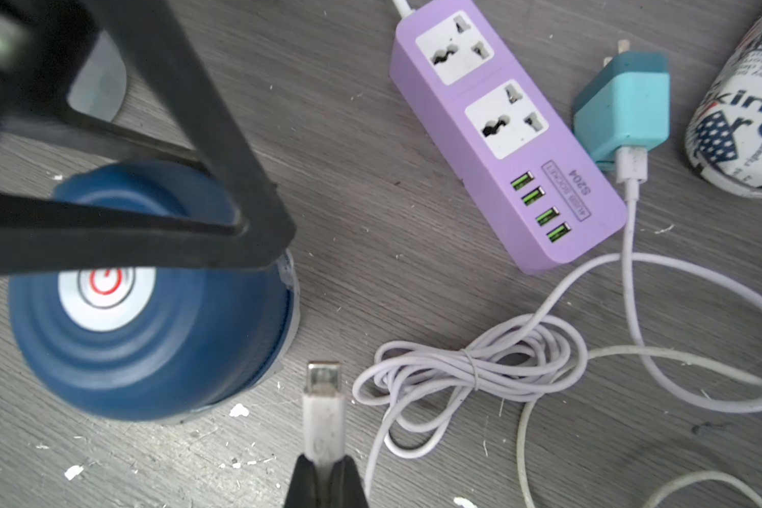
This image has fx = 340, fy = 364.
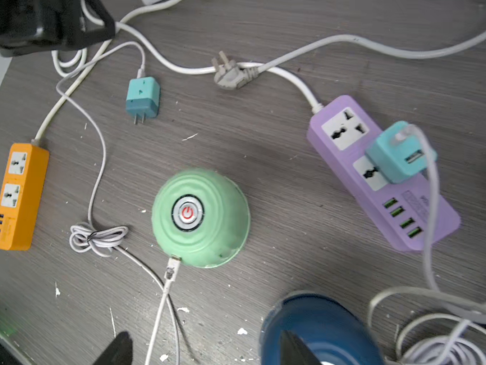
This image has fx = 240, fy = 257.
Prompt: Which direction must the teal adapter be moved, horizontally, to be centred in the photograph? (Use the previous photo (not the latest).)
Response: left

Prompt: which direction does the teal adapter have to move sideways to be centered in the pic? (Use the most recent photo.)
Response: left

